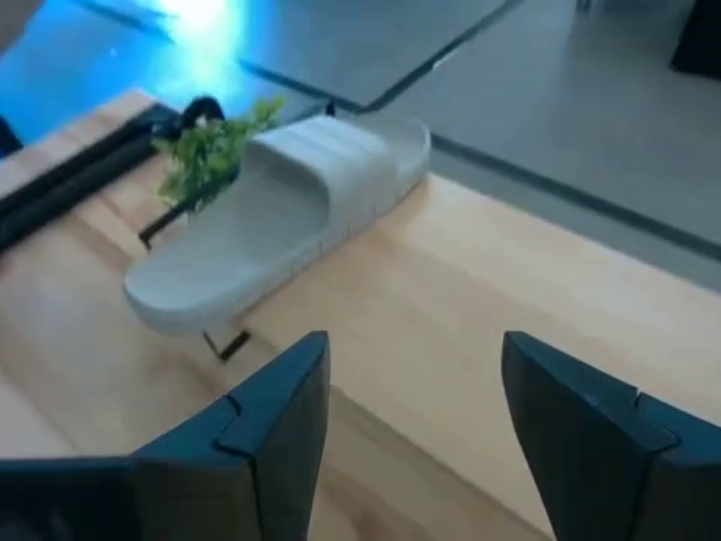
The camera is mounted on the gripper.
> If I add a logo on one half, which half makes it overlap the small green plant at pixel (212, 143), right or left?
left
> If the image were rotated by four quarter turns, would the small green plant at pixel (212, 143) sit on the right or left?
left
